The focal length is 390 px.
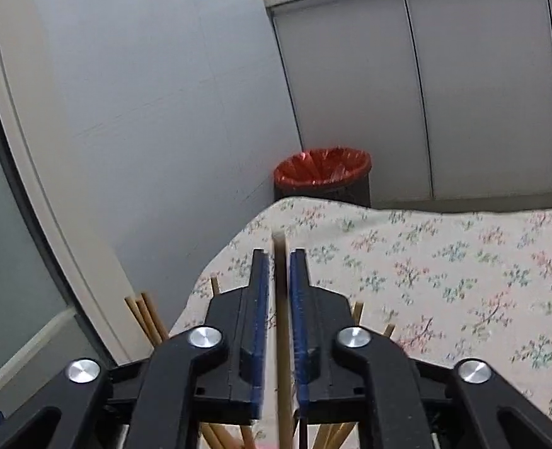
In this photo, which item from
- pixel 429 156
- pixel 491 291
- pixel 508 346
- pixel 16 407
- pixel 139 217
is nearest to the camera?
pixel 16 407

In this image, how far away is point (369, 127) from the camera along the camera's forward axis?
1099 mm

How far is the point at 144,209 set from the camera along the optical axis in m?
0.657

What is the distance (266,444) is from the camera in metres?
0.350

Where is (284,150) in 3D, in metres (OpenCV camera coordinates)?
(0.025, -0.216, 1.126)

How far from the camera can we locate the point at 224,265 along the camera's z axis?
59.8 centimetres

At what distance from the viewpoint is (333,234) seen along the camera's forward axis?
63.9 centimetres

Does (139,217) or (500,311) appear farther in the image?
(139,217)

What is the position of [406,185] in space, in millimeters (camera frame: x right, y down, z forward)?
(399, -112, 1145)

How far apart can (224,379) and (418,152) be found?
3.644ft

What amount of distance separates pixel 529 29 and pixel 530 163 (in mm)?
383

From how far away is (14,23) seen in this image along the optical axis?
290 mm

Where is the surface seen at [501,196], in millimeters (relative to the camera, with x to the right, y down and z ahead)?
(679, -63, 1031)

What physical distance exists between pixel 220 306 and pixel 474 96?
1.053 m

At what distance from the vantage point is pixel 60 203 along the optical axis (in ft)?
1.217

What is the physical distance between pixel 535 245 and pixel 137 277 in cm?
63.5

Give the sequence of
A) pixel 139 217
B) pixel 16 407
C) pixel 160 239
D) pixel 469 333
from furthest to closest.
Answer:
pixel 160 239
pixel 139 217
pixel 469 333
pixel 16 407

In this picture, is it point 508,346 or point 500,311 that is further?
point 500,311

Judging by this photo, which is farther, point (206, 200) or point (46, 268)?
point (206, 200)

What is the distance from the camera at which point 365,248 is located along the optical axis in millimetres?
594

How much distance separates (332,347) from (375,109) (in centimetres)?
107.4

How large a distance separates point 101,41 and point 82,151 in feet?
0.614

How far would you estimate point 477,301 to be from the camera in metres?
0.432
